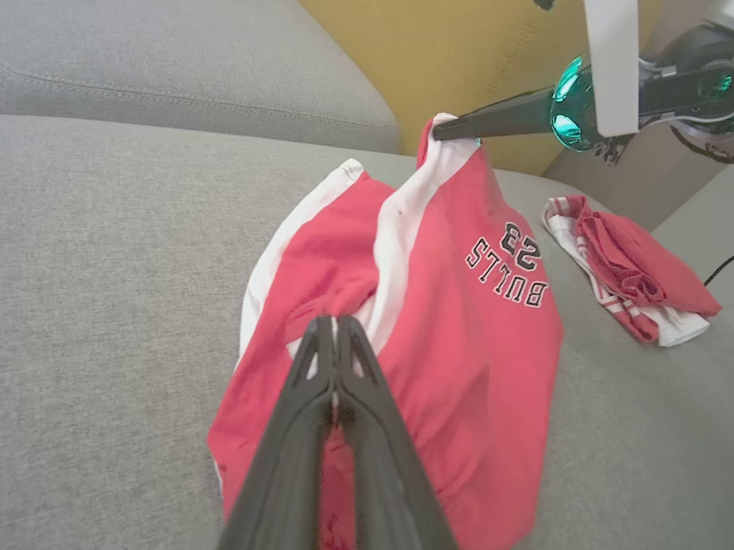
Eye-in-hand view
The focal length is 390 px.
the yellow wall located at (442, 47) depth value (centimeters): 63
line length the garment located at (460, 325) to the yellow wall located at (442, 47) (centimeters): 63
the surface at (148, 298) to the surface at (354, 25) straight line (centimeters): 80
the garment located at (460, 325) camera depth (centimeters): 14
